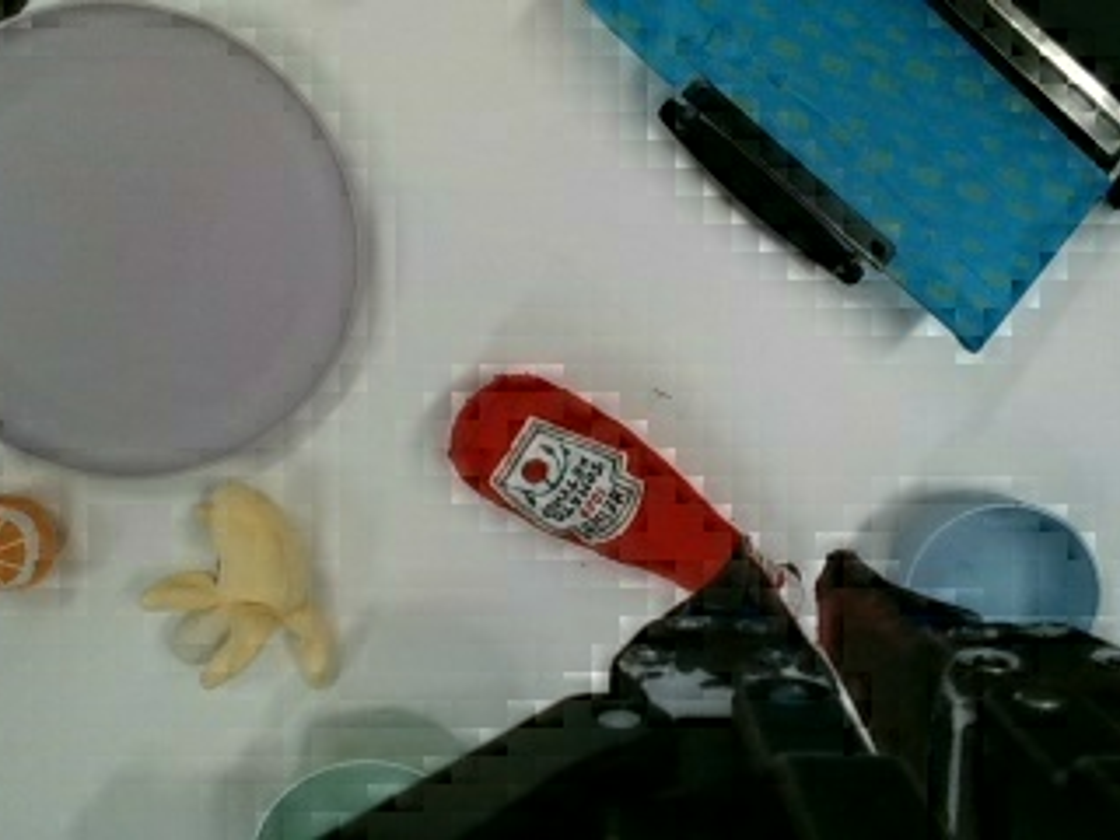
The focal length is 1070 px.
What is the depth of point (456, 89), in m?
0.50
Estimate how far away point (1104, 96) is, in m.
0.49
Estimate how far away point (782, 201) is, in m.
0.49
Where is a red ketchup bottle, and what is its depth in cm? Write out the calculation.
Pixel: (544, 453)
Opposite edges: (567, 540), (628, 433)
Size in pixels = √((628 − 567)² + (540 − 433)²) = 123 px
Physical size ≈ 5.6 cm
Distance = focal length × physical size ÷ size in pixels = 1070 × 5.6 ÷ 123 = 48.7 cm
